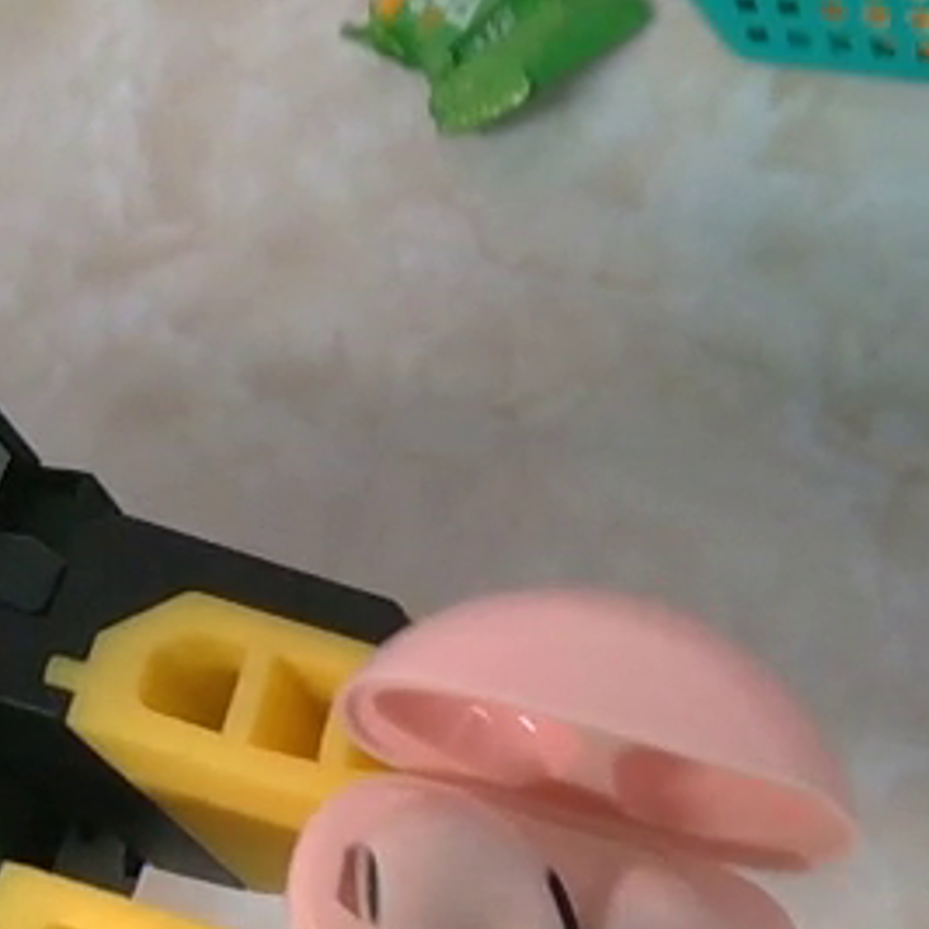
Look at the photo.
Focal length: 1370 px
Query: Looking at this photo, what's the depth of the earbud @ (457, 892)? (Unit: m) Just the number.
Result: 0.13
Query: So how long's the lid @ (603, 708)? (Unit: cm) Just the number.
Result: 4
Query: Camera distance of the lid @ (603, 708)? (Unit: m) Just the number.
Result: 0.12
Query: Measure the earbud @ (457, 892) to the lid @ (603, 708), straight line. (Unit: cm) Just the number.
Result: 2
